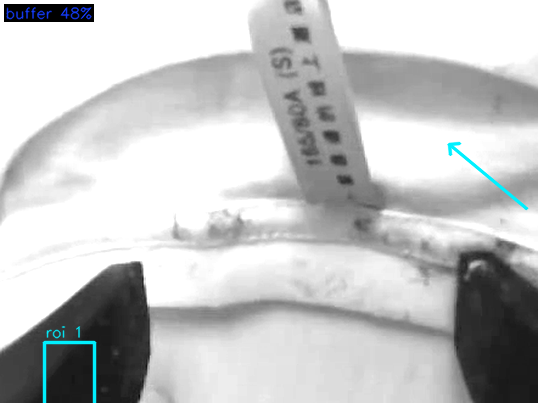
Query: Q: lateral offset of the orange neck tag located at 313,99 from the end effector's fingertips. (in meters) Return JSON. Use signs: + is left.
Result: {"left_m": -0.002}
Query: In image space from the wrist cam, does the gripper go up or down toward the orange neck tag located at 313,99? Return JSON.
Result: {"answer": "up"}
